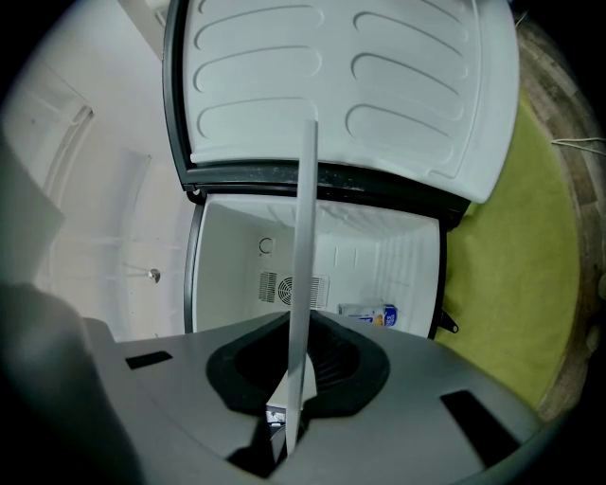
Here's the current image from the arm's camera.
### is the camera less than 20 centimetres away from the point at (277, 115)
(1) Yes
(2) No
1

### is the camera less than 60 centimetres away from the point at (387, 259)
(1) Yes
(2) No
1

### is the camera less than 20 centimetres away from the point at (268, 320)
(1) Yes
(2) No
1

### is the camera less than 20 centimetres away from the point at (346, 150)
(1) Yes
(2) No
1

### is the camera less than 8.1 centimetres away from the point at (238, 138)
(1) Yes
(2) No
2

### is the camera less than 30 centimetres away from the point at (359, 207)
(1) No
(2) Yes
2

